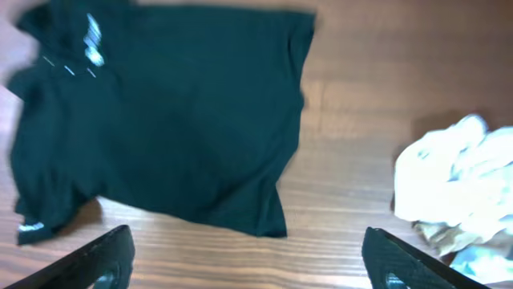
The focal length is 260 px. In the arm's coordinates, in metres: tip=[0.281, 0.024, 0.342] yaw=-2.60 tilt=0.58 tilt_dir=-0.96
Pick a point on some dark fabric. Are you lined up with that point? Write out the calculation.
Dark fabric: pixel (164, 136)
Where the gripper would land: (264, 195)
Error right in the image ≈ -0.180 m
Error up in the image ≈ 0.104 m
Image right, in the arm's axes = (cos(yaw), sin(yaw)) = (cos(-2.60), sin(-2.60)) = (-0.857, -0.516)
Image up, in the arm's axes = (-sin(yaw), cos(yaw)) = (0.516, -0.857)
Move = error right × image right + error up × image up = -0.180 × (-0.857, -0.516) + 0.104 × (0.516, -0.857) = (0.208, 0.004) m
Goal = tip + move = (0.281, 0.024) + (0.208, 0.004) = (0.489, 0.028) m
Length of the move = √(0.208² + 0.004²) = 0.208 m
Lined up (within 0.02 m)? 0.208 ≥ 0.02, so no
